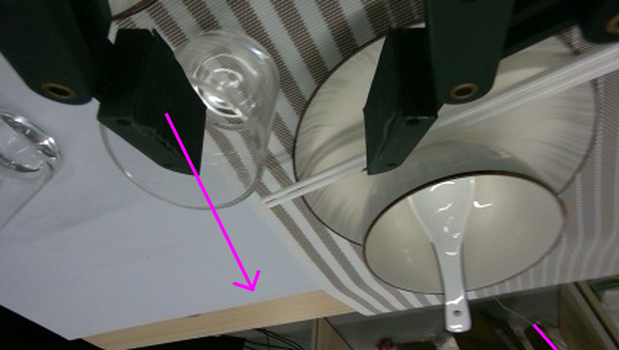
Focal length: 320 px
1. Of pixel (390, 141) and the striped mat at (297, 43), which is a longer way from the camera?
striped mat at (297, 43)
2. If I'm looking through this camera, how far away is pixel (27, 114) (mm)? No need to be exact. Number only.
236
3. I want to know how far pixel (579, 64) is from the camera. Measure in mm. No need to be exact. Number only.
160
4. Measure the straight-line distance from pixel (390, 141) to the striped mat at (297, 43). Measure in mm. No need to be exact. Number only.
135
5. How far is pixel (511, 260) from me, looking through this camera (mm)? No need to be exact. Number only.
208
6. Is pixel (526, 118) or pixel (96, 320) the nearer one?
pixel (526, 118)
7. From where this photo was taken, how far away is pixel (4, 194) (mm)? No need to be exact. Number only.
235
